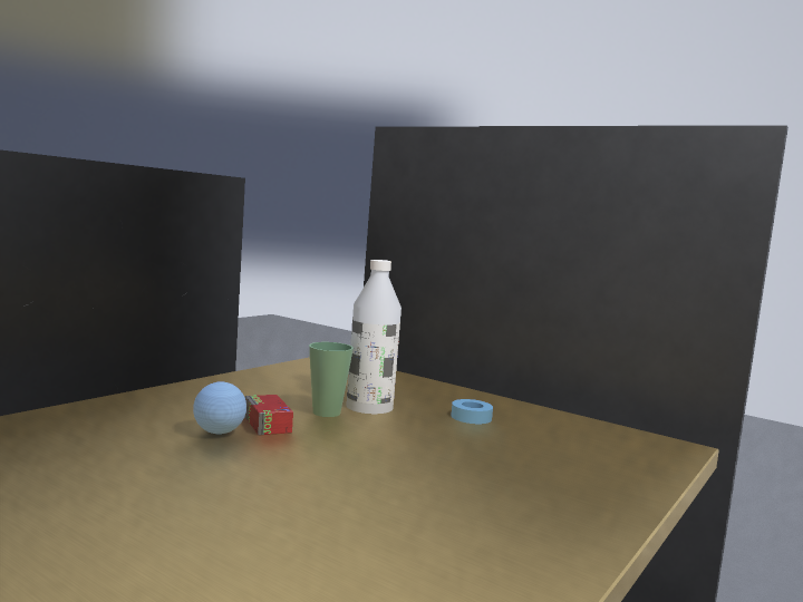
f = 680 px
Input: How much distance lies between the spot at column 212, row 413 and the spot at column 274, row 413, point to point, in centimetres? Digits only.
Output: 7.9
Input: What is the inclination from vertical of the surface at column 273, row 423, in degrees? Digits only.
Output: 0
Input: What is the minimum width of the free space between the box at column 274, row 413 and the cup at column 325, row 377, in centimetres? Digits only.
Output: 4.9
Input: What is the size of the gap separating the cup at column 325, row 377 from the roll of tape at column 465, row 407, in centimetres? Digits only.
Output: 15.9
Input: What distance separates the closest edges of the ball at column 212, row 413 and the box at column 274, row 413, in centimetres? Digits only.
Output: 1.2
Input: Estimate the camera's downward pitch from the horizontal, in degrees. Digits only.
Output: 7
